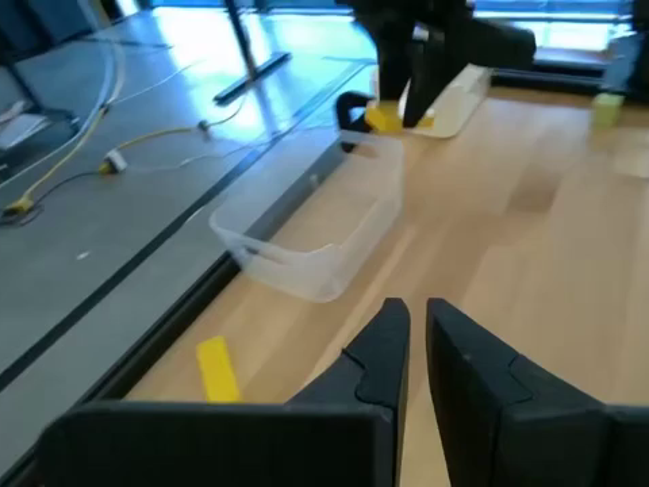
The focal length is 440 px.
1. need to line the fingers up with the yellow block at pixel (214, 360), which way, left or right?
Left.
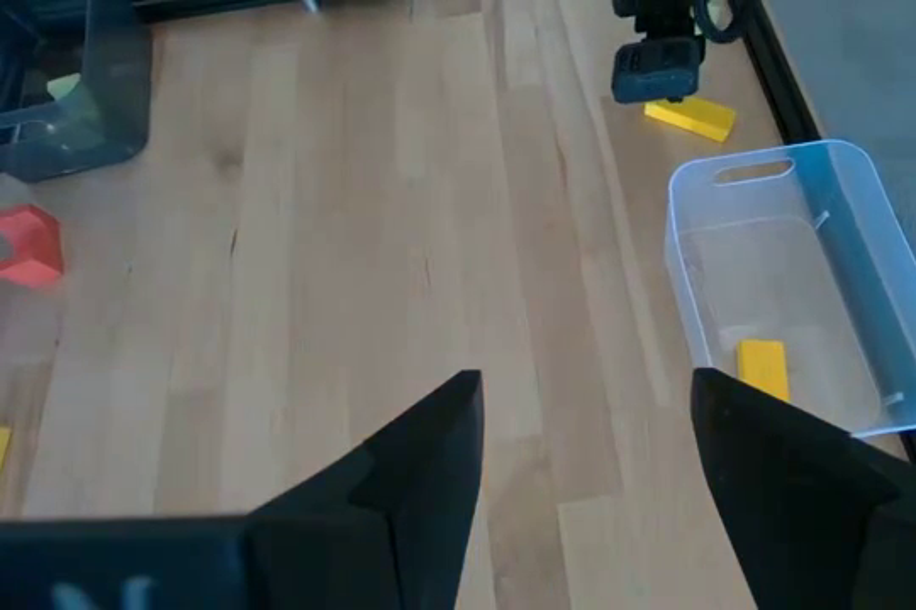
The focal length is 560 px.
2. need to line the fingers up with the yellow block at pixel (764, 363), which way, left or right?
Right.
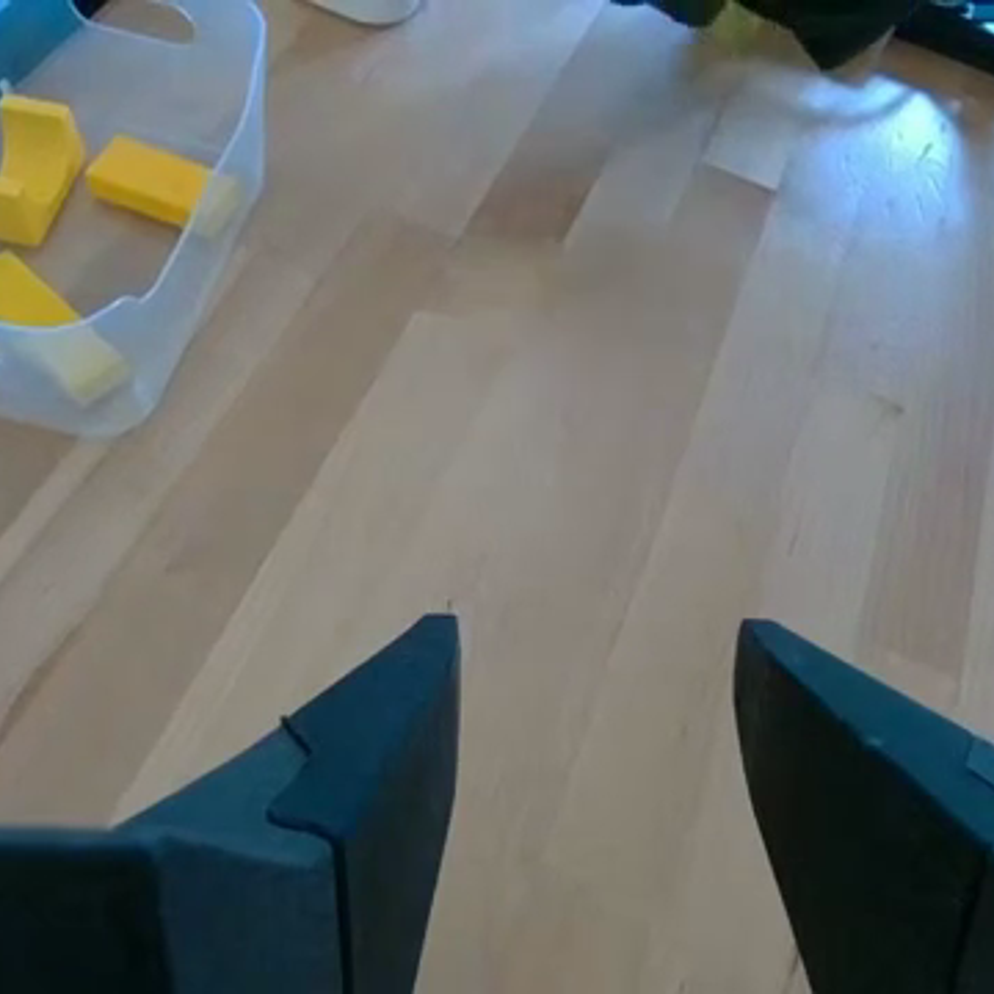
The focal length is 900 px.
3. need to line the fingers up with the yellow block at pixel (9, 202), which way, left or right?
Left.
